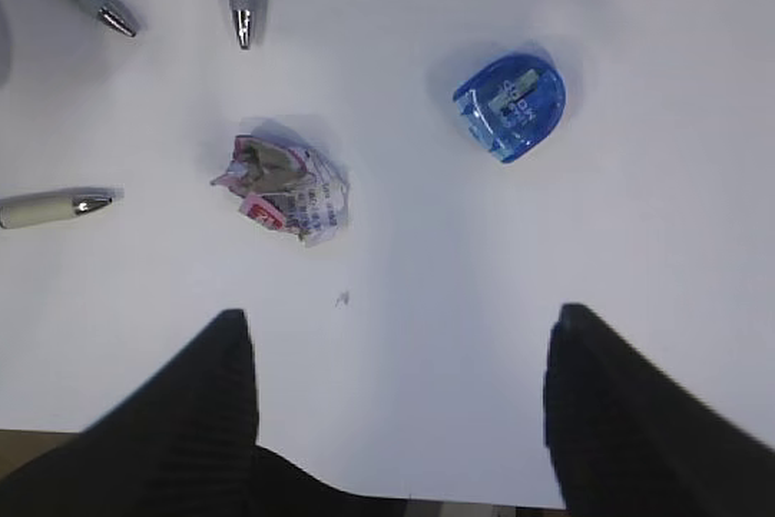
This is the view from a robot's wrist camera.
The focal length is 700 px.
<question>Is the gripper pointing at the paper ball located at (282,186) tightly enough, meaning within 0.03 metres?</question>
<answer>no</answer>
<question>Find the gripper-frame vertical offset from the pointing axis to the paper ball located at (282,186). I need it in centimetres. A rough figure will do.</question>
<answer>5 centimetres down</answer>
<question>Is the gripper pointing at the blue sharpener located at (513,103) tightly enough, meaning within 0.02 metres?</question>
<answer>no</answer>
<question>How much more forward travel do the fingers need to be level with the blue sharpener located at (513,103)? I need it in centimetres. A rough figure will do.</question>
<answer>around 16 centimetres</answer>
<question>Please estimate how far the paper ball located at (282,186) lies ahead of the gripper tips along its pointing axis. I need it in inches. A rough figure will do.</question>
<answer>around 6 inches</answer>
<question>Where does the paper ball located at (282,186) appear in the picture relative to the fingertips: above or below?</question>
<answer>above</answer>
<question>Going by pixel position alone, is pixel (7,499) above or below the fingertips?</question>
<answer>below</answer>
